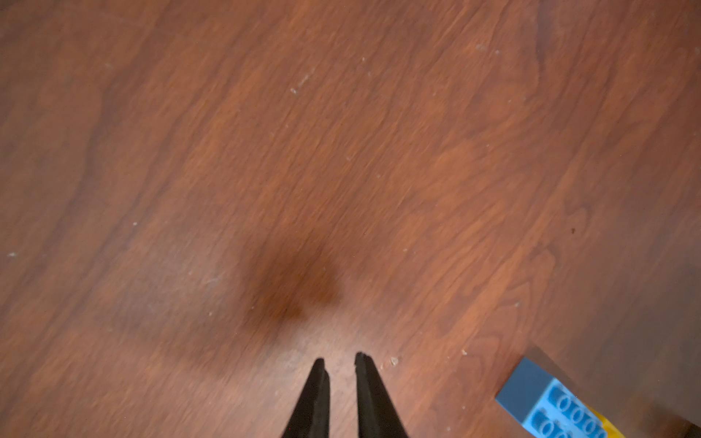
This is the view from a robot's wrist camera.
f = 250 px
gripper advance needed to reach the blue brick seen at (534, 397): 1.9 centimeters
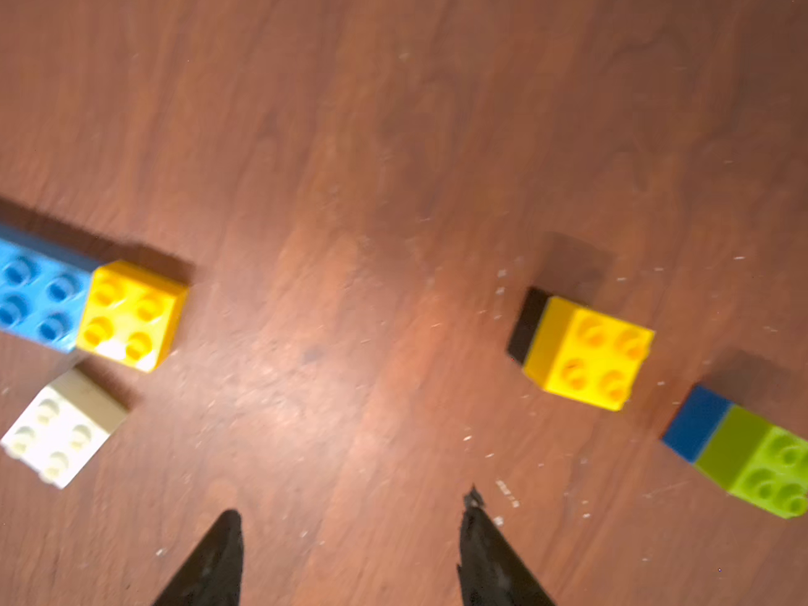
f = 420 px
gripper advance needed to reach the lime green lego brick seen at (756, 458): 6.5 centimeters
